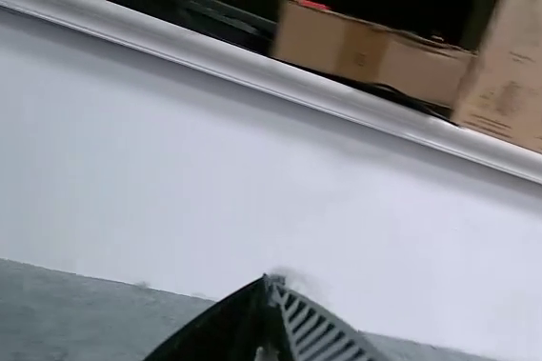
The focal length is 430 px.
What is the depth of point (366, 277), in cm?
50.8
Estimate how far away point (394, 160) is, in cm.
46.8
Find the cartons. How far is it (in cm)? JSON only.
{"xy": [377, 52], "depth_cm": 42.8}
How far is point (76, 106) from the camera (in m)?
0.396
